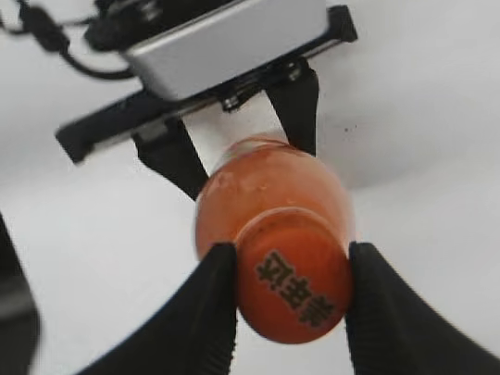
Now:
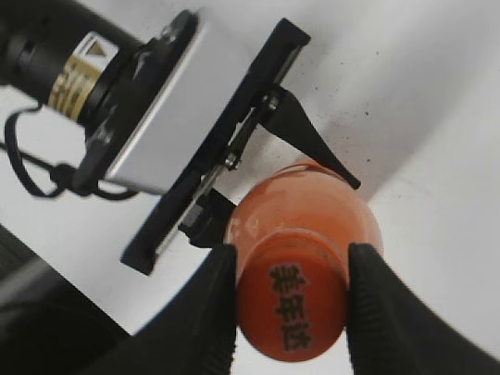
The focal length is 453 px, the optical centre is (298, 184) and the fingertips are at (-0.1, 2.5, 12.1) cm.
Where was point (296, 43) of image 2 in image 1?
[343, 34]
